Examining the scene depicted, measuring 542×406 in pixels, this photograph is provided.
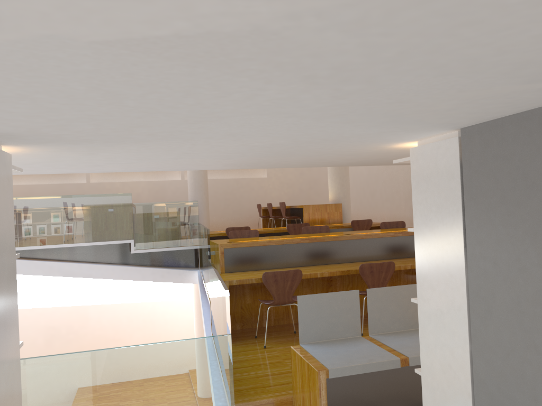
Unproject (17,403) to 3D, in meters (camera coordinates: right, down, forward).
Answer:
(-0.89, 0.70, 1.65)

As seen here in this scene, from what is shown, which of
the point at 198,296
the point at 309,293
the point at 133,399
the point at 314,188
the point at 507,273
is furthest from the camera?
the point at 314,188

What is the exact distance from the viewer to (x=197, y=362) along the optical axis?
9.54 feet

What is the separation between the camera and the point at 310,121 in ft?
4.93

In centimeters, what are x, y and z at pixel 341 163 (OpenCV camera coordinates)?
(46, -26, 306)

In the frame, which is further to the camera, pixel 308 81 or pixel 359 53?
pixel 308 81

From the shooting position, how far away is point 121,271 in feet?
24.9

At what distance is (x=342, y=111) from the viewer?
53.4 inches

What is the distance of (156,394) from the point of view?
2.84 meters

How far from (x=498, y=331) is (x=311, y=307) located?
168 centimetres

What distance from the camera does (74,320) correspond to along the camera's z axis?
10.9m

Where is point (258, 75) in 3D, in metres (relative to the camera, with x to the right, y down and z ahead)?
(-0.03, -0.26, 0.95)

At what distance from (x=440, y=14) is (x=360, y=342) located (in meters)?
2.78

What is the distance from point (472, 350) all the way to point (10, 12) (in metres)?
1.81

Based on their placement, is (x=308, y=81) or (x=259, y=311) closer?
(x=308, y=81)

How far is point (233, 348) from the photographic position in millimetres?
4314

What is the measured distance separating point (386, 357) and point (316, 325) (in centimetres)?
55

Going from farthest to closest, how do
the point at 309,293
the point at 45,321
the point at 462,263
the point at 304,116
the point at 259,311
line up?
the point at 45,321 > the point at 309,293 > the point at 259,311 > the point at 462,263 > the point at 304,116

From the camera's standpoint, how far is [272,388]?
331cm

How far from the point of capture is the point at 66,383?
2.71 metres

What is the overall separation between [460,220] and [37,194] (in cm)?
1082

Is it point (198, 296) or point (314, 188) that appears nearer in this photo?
point (198, 296)

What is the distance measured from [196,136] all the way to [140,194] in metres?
10.1
